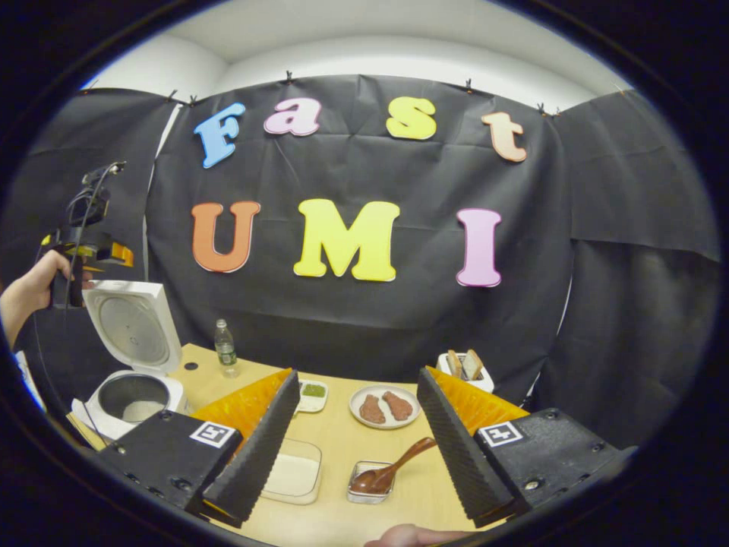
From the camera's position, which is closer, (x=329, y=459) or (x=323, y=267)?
(x=329, y=459)

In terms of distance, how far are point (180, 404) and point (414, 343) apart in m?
0.76

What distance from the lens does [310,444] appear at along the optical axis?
0.43 meters

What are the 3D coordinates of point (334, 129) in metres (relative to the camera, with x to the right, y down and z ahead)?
(-0.110, -0.628, 0.775)

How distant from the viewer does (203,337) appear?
84.1 cm

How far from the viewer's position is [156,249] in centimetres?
76.6

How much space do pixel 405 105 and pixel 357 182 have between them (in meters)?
0.47

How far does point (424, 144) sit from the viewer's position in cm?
77.6

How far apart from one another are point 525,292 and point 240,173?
1223mm

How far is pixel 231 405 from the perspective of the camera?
0.09 m

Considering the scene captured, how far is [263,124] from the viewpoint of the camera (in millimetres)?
762

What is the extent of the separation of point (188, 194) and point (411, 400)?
47.06 inches

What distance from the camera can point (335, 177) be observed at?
2.626 feet

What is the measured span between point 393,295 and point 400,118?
0.78 meters

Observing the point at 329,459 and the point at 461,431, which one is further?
the point at 329,459

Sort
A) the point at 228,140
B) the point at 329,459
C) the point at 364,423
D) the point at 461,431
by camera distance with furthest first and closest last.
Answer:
the point at 228,140 > the point at 364,423 > the point at 329,459 > the point at 461,431

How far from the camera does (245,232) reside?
32.08 inches

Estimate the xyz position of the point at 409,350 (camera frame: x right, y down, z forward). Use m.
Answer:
(0.165, 0.315, 0.829)

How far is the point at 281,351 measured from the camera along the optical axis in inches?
33.12

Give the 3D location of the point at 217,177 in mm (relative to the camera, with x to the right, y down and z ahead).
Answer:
(-589, -447, 778)

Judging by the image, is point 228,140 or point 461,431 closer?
point 461,431

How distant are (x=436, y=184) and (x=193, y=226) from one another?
0.96 m

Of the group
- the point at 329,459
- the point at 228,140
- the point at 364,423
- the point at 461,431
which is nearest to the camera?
the point at 461,431
